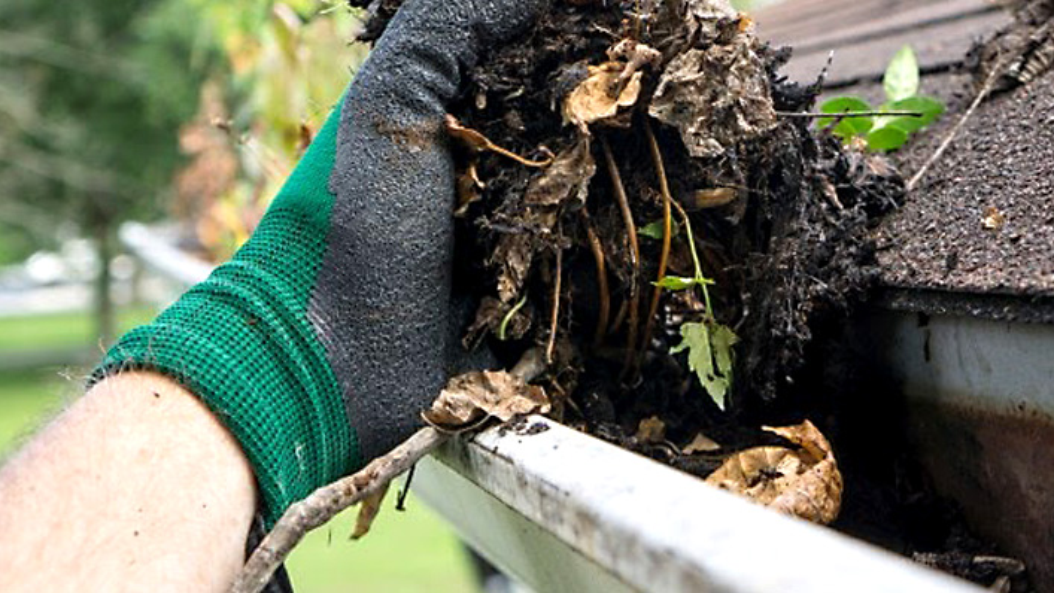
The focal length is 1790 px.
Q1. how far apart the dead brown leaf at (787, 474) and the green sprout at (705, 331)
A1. 65 mm.

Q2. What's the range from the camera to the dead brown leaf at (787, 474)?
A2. 587 mm.

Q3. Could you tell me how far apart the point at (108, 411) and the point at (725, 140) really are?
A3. 226 mm.

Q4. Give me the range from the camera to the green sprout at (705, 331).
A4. 625 mm.

